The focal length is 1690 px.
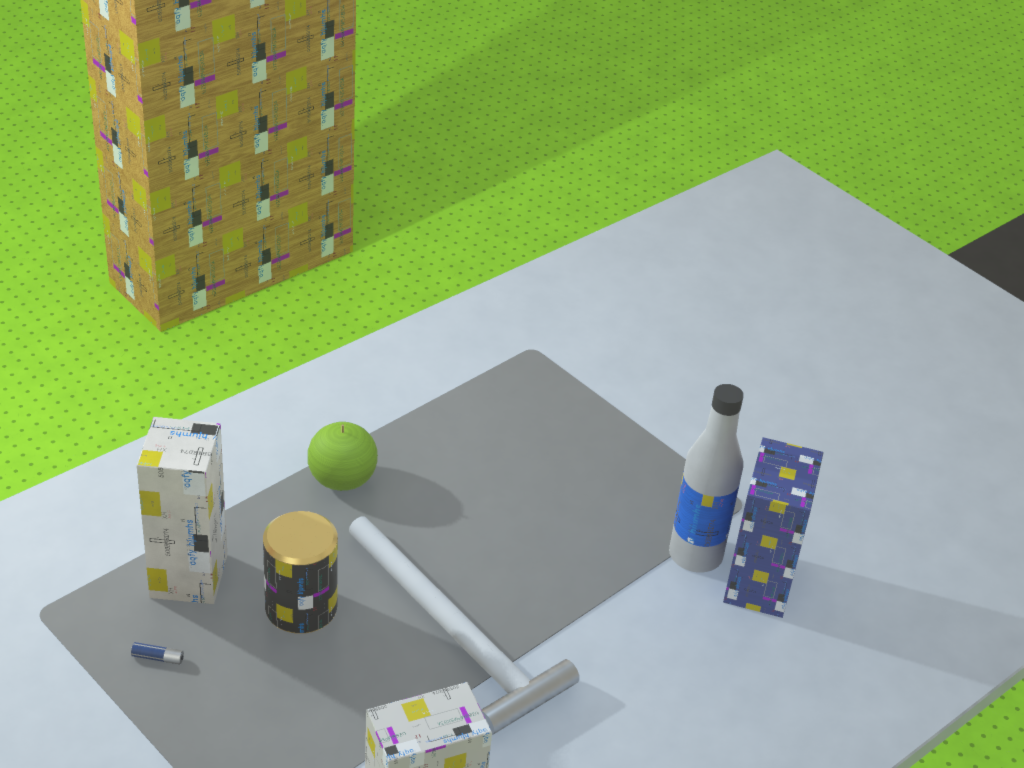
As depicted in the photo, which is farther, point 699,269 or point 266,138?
point 266,138

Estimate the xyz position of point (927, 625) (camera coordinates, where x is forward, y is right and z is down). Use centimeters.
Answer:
(180.4, 44.2, 25.7)

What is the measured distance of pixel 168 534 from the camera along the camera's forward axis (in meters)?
1.69

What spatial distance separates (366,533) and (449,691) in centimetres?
36.6

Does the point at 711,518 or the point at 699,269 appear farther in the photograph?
the point at 699,269

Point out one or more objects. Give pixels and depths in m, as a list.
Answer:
- hammer (469, 635): 1.713 m
- bottle (709, 487): 1.754 m

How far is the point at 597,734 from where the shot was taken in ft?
5.45

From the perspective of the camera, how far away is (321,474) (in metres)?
1.85

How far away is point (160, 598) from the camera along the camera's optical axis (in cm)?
175.1

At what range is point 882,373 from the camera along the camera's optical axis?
2.12 m

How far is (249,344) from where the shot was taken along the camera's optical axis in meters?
3.29

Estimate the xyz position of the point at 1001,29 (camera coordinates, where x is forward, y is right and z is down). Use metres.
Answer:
(4.504, 1.301, -0.942)

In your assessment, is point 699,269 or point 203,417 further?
point 699,269

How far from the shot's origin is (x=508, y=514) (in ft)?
6.18

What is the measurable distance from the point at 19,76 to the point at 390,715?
9.545ft

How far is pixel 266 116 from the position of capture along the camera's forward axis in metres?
3.17

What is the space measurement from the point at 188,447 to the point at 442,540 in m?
0.33

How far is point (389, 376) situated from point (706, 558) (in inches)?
18.39
